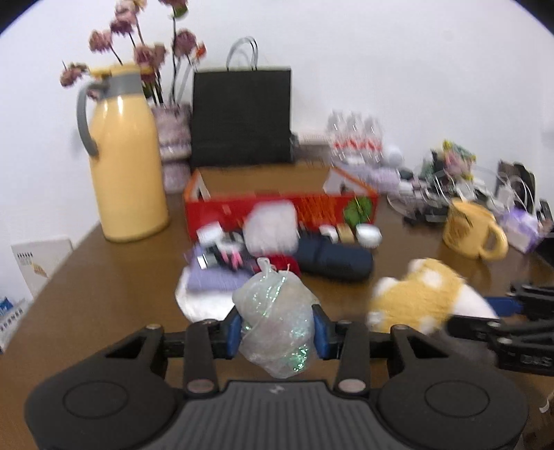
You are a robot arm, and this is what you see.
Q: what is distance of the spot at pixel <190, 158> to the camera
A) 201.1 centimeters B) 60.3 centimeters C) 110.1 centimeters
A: B
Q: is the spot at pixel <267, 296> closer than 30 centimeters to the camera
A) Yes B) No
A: A
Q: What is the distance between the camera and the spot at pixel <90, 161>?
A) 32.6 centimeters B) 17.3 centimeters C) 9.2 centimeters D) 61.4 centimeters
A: A
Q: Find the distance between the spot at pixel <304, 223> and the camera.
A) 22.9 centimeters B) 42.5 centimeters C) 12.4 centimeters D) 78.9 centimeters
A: B
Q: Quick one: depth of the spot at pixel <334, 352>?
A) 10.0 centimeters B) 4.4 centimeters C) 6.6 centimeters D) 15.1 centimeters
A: A
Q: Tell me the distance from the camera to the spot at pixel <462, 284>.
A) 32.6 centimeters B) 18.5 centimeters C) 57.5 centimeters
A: B
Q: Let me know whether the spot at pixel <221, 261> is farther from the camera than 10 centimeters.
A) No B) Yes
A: B
